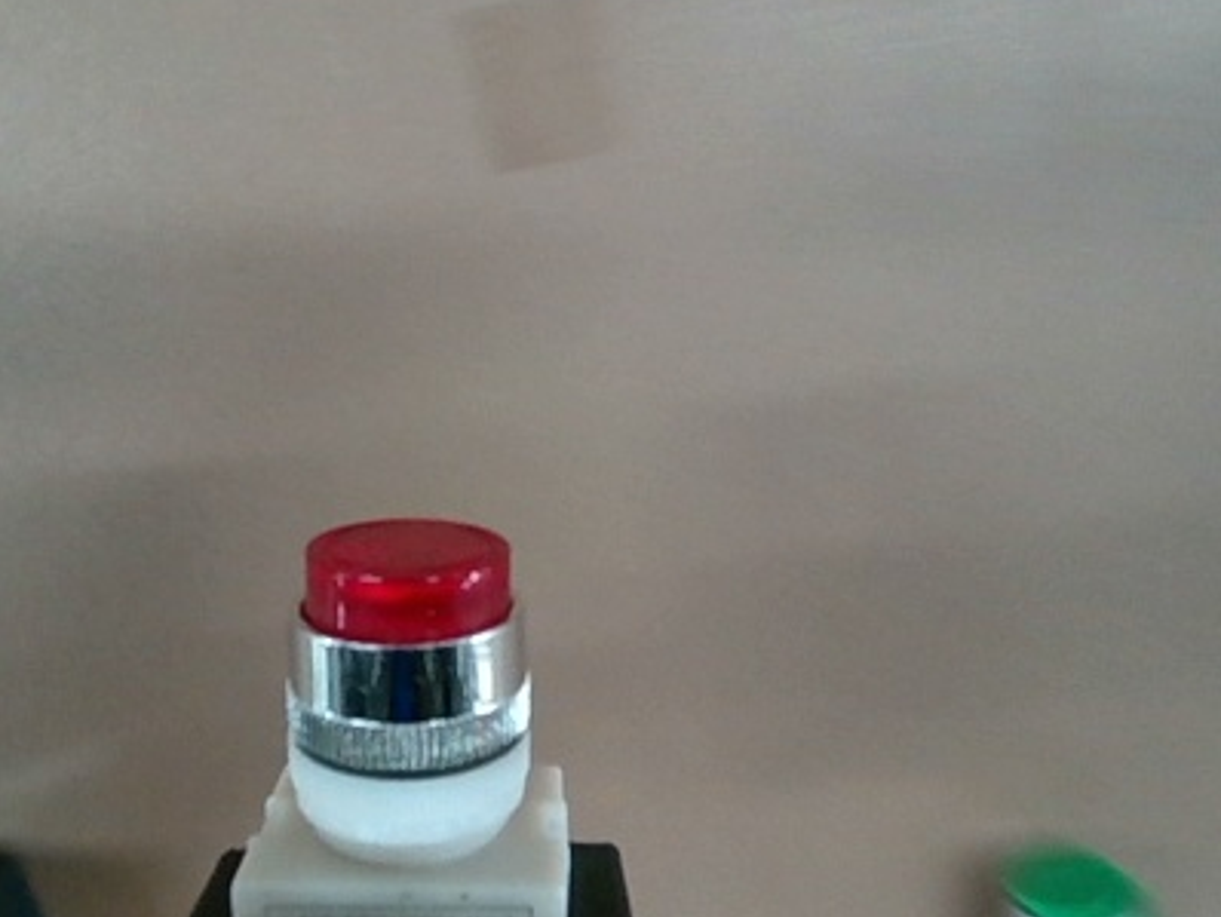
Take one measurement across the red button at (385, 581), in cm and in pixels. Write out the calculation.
Actual size ≈ 2.3 cm
Edges: (308, 581), (507, 581)
Apparent size = 507 - 308 = 199 px
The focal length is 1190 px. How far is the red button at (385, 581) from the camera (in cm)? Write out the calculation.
Depth = focal length * actual size / apparent size = 1190 * 2.3 / 199 = 13.8 cm
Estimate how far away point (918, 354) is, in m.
0.23
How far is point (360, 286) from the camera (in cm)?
22.5
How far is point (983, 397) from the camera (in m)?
0.23
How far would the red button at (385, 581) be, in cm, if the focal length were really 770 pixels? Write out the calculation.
Depth = focal length * actual size / apparent size = 770 * 2.3 / 199 = 8.9 cm
